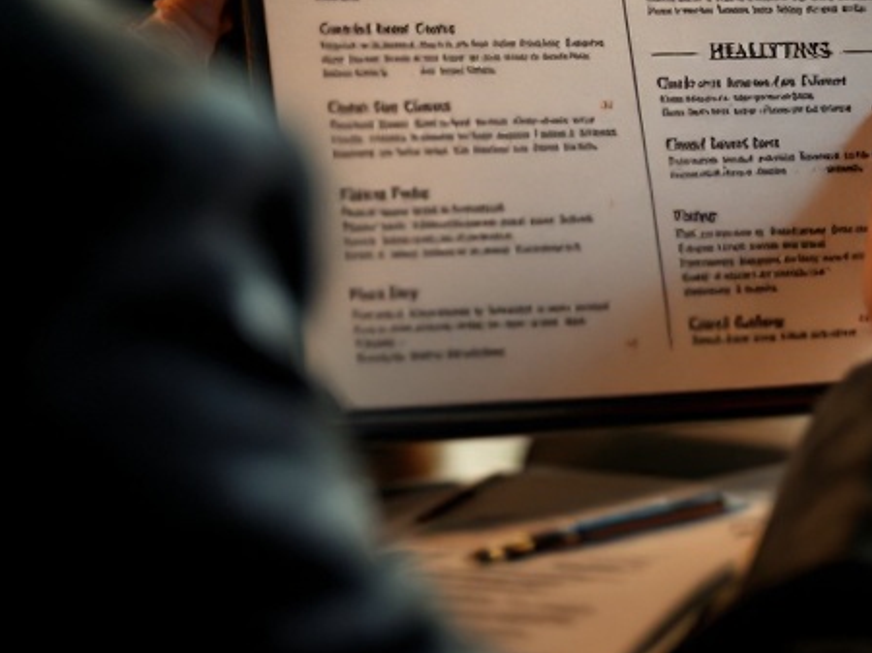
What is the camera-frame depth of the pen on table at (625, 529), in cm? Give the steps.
Edge pixels: (472, 559), (740, 500)
Real span across the line of sight ≈ 11.9 cm
Apparent span = √((740 - 472)² + (559 - 500)²) = 274 px
Focal length ≈ 2080 px
Distance = focal length · real span / apparent span = 2080 · 11.9 / 274 = 90.3 cm
